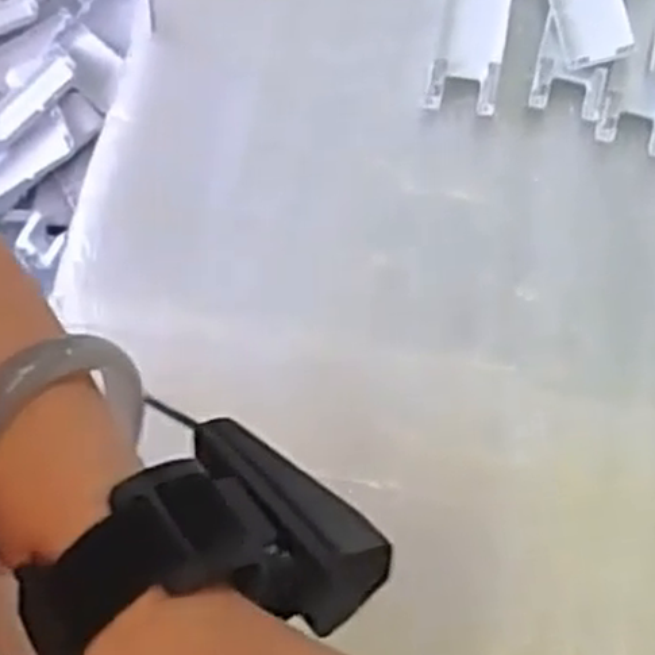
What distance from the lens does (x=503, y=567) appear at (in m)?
0.488

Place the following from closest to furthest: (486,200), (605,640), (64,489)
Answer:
(64,489)
(605,640)
(486,200)

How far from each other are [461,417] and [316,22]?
0.234 meters

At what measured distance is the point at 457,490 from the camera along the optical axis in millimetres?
496

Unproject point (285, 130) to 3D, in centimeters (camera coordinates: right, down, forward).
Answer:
(-2.3, -10.7, 53.9)

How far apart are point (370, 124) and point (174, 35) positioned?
0.400 ft

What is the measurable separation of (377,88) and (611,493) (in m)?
0.244

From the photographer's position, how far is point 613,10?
544 mm

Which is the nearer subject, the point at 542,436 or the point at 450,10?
the point at 542,436

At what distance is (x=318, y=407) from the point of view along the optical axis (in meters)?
0.504

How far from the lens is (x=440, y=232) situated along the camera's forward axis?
526 mm

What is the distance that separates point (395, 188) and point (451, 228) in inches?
1.48

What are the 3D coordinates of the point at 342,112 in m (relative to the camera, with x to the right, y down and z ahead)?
(0.008, -0.117, 0.542)

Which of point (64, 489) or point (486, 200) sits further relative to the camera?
point (486, 200)

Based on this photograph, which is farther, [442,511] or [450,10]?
[450,10]

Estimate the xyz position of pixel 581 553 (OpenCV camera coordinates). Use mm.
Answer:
(120, 105, 483)

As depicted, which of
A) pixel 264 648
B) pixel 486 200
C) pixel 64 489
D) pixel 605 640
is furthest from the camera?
pixel 486 200

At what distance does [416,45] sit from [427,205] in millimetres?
94

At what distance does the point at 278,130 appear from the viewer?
0.539 m

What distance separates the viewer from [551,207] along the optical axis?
0.525 meters

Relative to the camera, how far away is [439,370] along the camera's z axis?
1.660 feet

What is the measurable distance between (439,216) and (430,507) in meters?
0.148

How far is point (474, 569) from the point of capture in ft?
1.601
